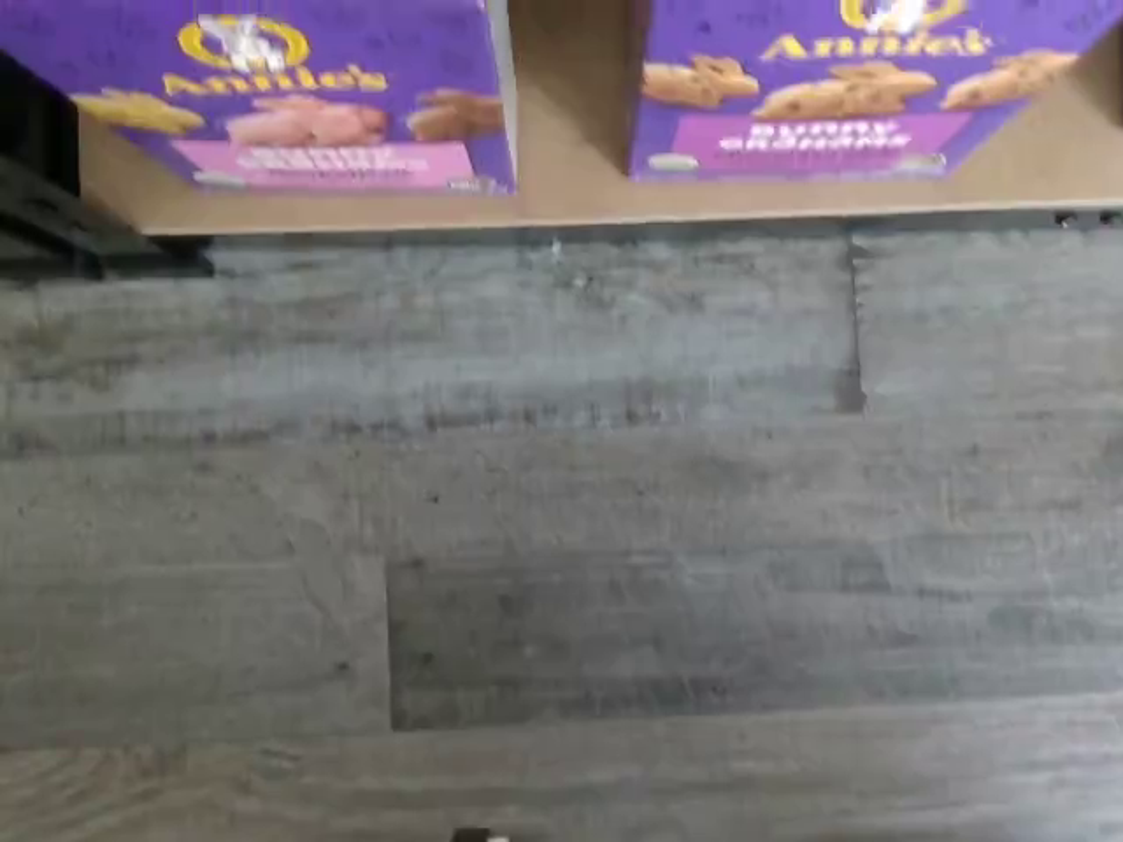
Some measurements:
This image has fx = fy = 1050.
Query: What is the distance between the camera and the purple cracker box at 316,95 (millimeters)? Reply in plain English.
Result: Roughly 330 mm from the viewpoint.
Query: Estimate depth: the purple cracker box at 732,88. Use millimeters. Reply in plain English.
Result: It's 352 mm away.
